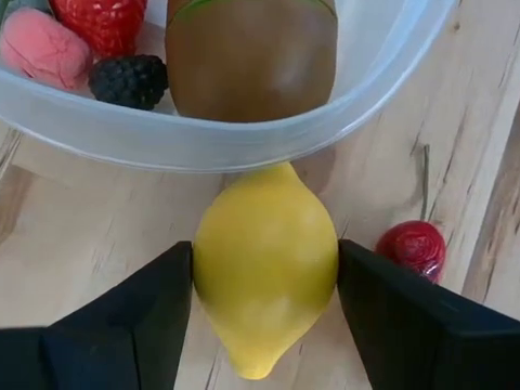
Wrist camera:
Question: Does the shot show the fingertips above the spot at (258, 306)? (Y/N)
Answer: Y

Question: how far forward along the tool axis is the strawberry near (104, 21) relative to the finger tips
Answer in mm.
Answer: about 30 mm

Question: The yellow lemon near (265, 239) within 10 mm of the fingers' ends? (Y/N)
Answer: N

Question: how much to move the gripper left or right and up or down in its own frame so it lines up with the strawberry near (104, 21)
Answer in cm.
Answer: left: 5.3 cm, then up: 6.9 cm

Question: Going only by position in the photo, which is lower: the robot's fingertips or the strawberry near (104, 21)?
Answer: the robot's fingertips

